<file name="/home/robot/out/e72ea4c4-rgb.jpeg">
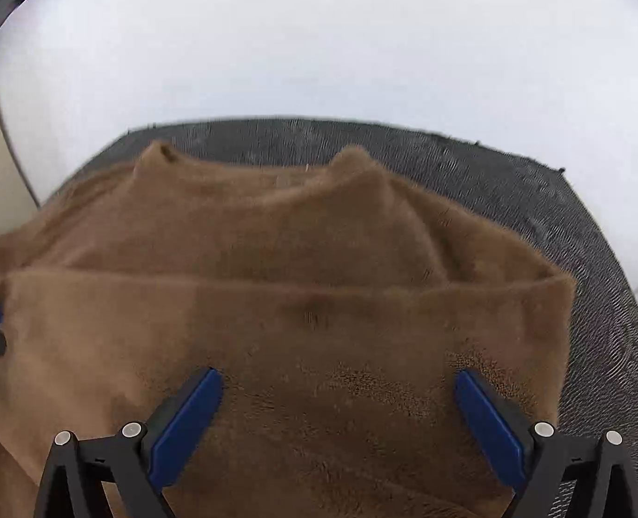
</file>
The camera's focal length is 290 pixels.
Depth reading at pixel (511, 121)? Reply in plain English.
27.5 cm or so.

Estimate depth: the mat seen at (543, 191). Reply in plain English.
Roughly 24.9 cm from the viewpoint.

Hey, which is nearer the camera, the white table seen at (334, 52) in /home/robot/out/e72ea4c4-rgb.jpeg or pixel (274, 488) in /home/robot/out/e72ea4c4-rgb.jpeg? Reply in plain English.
Should be pixel (274, 488) in /home/robot/out/e72ea4c4-rgb.jpeg.

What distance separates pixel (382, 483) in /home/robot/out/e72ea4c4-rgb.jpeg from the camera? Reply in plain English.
7.8 cm from the camera.

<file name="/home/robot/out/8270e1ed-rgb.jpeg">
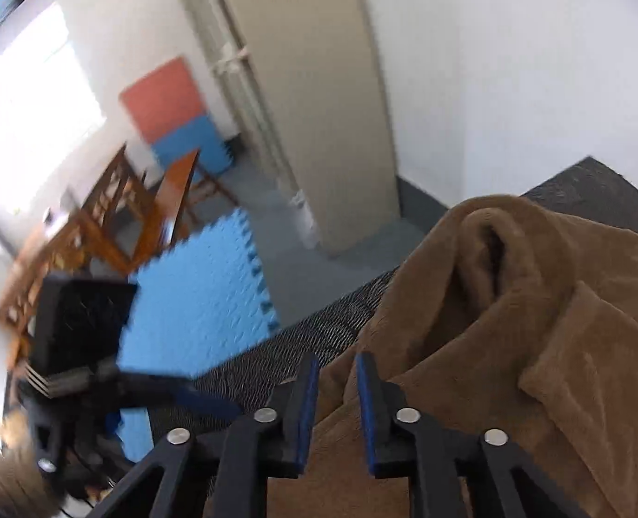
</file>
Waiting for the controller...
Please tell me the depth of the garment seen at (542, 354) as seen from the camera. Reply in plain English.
Maybe 13.3 cm.

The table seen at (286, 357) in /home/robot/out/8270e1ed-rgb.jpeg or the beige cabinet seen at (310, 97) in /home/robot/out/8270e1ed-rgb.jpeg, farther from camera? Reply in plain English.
The beige cabinet is the more distant one.

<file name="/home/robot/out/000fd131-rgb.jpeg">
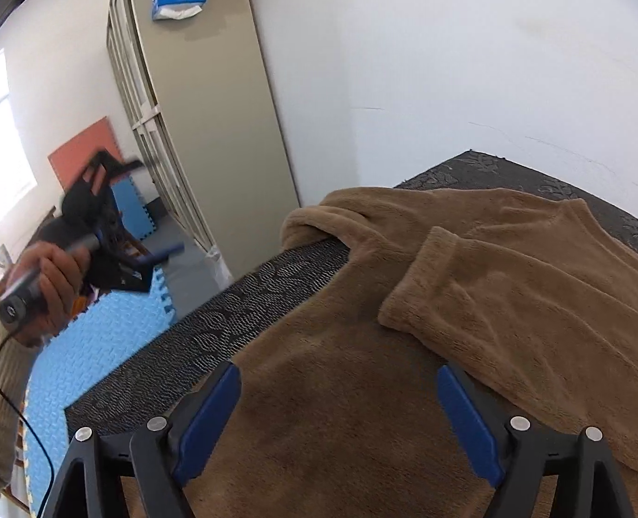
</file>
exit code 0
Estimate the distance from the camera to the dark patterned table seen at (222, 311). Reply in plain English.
About 25.2 cm from the camera.

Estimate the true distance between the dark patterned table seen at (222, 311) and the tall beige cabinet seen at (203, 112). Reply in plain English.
I get 82.7 cm.

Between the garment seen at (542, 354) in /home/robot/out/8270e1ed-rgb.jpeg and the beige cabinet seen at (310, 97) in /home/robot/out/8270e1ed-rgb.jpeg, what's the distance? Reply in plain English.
92.9 cm or so.

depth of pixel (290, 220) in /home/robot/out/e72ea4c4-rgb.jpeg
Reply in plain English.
18.5 cm.

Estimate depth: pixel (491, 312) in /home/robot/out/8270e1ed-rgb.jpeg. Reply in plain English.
Around 15.7 cm.

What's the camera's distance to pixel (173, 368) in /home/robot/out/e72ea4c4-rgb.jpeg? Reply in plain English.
Close to 11.2 cm.

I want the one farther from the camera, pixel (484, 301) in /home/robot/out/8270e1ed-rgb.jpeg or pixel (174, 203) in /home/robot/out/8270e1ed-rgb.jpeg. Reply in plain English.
It would be pixel (174, 203) in /home/robot/out/8270e1ed-rgb.jpeg.

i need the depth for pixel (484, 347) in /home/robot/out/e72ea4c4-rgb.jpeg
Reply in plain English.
Maybe 10.7 cm.

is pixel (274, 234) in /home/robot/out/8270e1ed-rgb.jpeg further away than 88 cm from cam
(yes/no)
Yes.

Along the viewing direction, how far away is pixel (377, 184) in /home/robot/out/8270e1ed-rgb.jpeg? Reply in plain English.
Around 112.0 cm.

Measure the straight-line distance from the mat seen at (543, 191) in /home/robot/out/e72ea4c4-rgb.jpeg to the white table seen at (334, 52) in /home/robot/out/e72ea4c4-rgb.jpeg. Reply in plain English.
They're about 29.5 cm apart.

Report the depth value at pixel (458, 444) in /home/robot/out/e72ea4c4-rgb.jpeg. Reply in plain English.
Estimated at 8.5 cm.

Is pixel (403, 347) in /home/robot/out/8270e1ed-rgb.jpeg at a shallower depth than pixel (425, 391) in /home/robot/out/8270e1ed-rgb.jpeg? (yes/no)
No.

